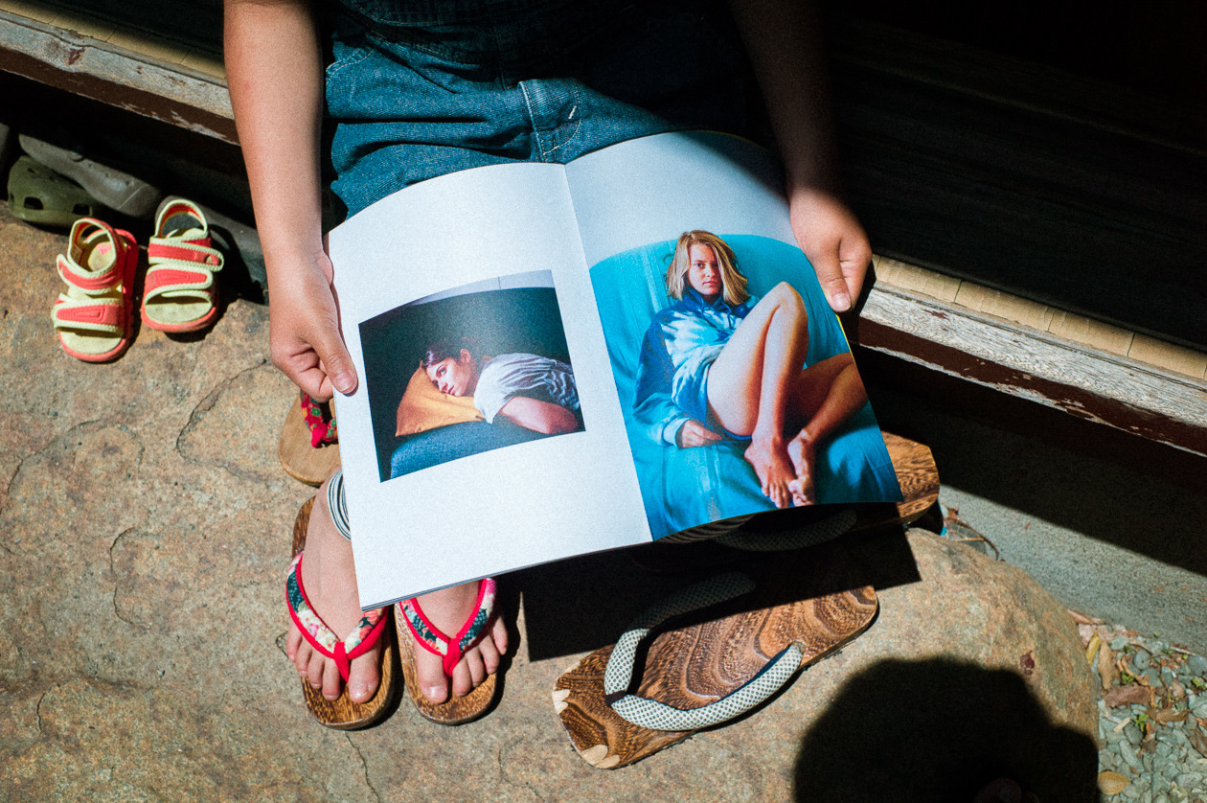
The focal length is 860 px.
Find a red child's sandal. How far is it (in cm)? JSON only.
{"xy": [97, 291], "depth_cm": 99.3}
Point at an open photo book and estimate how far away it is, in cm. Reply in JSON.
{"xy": [585, 365], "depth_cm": 57.0}
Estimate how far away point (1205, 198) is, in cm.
69.9
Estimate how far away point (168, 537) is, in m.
0.958
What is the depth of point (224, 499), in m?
0.977
